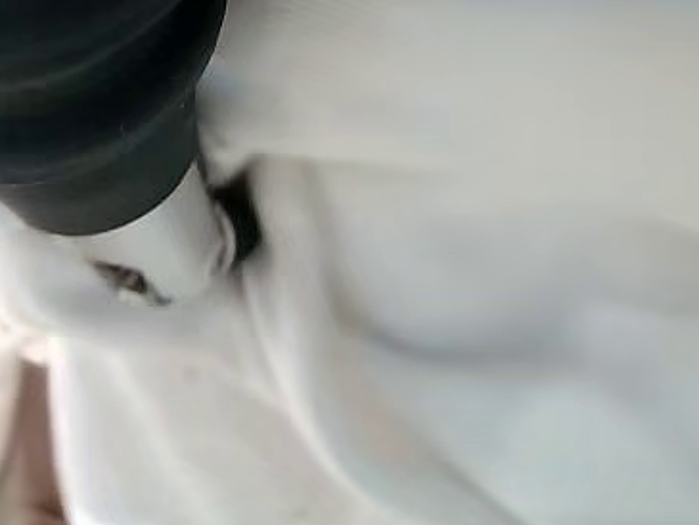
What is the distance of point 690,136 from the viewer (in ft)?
0.273

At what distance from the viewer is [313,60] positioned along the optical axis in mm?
74

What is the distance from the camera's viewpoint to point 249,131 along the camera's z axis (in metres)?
0.082

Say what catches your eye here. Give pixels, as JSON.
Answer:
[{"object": "white cloth", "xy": [504, 359]}]

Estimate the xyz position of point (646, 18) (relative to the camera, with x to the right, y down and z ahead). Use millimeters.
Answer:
(35, -29, 76)

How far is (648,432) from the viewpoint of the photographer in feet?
0.332

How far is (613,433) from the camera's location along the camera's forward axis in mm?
102

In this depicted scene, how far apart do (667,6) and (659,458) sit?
0.215 feet

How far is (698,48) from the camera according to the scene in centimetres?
7.7

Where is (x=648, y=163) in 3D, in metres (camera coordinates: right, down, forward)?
(0.039, -0.013, 0.086)

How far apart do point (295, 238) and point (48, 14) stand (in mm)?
51

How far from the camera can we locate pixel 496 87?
0.258ft

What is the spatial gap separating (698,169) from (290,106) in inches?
2.12

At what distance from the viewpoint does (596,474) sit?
103 mm
